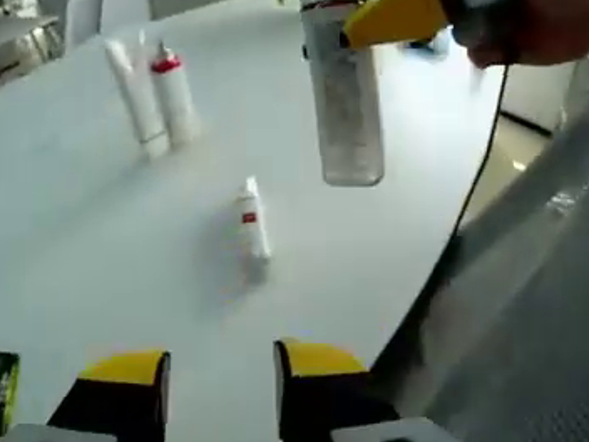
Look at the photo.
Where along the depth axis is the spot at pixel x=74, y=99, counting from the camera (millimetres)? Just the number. 620
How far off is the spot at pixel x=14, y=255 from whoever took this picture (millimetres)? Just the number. 327
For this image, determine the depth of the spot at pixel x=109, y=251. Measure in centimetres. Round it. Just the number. 34
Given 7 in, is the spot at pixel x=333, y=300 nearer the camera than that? Nope
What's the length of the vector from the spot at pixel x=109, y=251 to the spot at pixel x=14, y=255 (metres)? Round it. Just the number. 0.14
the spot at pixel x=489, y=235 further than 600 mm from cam Nope
